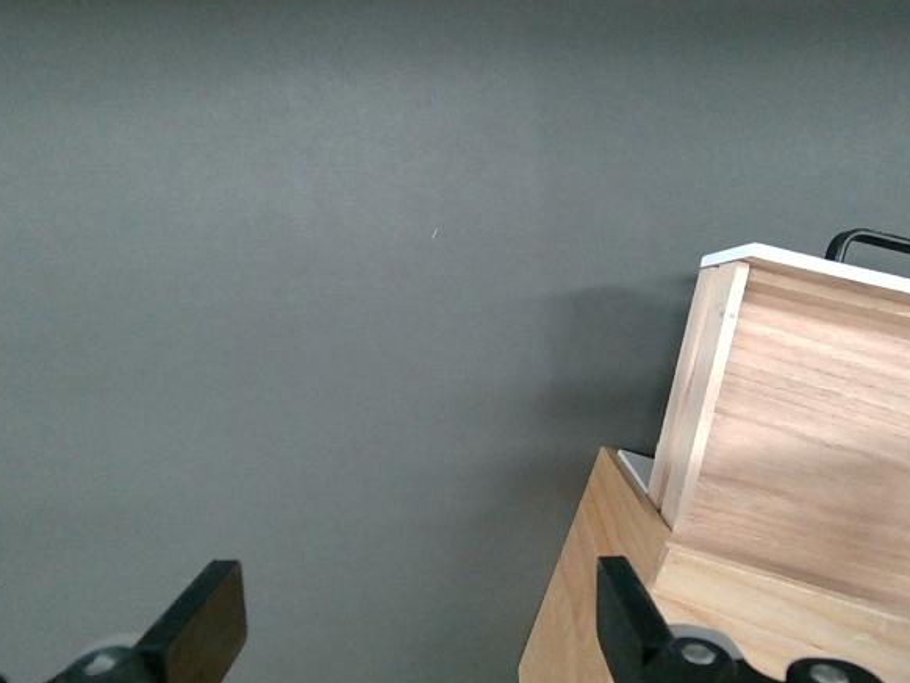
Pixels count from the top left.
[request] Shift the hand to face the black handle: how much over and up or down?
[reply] right by 31.9 centimetres, then up by 12.7 centimetres
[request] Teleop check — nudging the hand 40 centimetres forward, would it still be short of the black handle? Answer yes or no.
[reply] no
